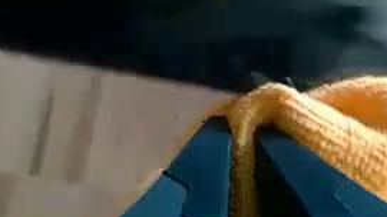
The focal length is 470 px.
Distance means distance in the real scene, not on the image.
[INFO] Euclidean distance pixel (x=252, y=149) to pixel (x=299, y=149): 0.01 meters
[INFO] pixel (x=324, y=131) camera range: 0.09 meters
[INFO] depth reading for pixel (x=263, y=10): 0.26 meters
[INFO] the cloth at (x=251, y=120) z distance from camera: 0.09 meters
